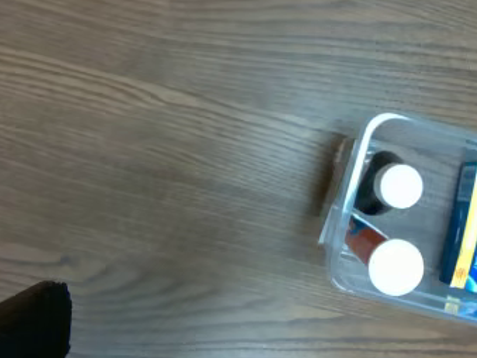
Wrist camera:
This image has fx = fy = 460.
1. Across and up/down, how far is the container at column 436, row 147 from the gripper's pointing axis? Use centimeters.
right by 14 cm / down by 12 cm
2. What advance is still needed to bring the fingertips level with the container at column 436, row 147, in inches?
12 in
